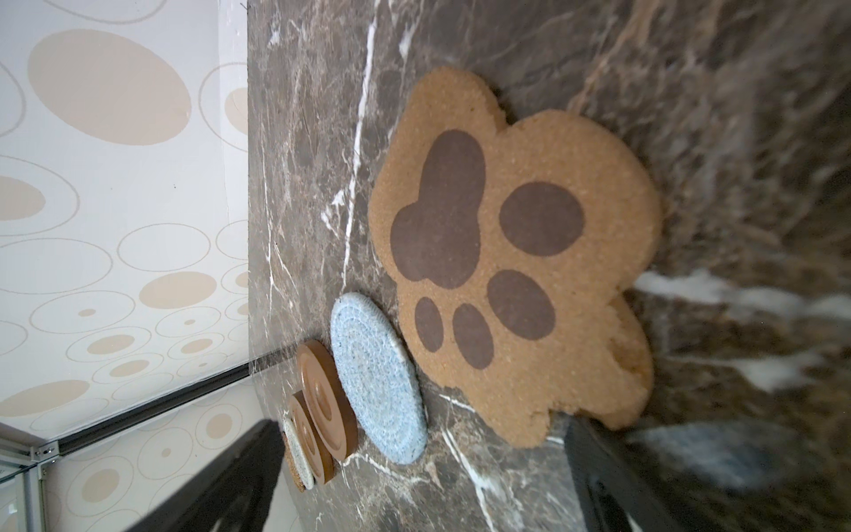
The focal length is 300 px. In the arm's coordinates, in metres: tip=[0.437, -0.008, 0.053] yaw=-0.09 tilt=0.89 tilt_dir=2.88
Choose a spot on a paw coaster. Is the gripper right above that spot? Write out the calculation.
Paw coaster: at (515, 218)
Going straight down, the gripper lands at: (488, 384)
Error right in the picture ≈ 0.005 m
Error up in the picture ≈ 0.061 m
Picture right, in the arm's axes = (cos(yaw), sin(yaw)) = (cos(-0.09), sin(-0.09)) = (0.996, -0.090)
Picture up, in the arm's axes = (-sin(yaw), cos(yaw)) = (0.090, 0.996)
Move = error right * picture right + error up * picture up = 0.005 * (0.996, -0.090) + 0.061 * (0.090, 0.996) = (0.010, 0.060) m
New position = tip + move = (0.437, -0.008) + (0.010, 0.060) = (0.447, 0.052) m
Distance to move = sqrt(0.010^2 + 0.060^2) = 0.061 m
Lined up (within 0.02 m)? 0.061 >= 0.02, so no
